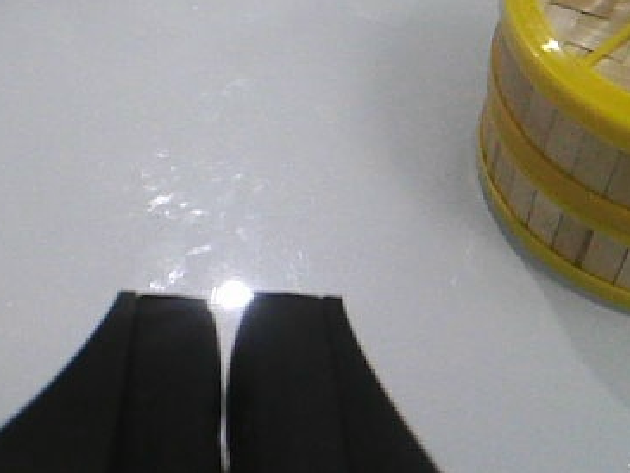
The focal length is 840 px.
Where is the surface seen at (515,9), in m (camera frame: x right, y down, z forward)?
(0.097, -0.111, 0.420)

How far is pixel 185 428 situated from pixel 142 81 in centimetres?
52.9

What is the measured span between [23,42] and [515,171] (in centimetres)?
37.5

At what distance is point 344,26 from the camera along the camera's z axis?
610mm

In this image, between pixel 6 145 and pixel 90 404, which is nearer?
pixel 90 404

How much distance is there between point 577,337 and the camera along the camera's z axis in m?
0.468

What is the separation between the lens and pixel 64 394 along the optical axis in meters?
0.085

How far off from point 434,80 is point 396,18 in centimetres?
6.7

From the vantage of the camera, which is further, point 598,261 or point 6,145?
point 6,145

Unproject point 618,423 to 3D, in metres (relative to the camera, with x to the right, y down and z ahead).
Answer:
(0.146, 0.090, 0.442)

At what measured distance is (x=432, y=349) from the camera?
46.7 cm

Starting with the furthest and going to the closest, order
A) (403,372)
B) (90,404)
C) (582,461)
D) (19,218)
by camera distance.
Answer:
(19,218)
(403,372)
(582,461)
(90,404)

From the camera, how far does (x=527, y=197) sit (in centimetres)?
47.2

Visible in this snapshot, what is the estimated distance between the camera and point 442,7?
2.024 ft

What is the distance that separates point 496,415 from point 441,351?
1.64 inches

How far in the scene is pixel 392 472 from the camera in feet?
0.272

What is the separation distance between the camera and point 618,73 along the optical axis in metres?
0.387

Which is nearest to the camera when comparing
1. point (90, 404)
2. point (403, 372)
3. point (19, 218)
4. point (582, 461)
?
point (90, 404)

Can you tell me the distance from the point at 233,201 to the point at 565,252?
19.2 centimetres

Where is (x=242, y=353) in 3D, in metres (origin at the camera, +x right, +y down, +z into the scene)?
(-0.009, 0.014, 0.101)

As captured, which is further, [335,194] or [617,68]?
[335,194]

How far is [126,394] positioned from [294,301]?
0.097 ft

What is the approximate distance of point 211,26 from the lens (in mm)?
616
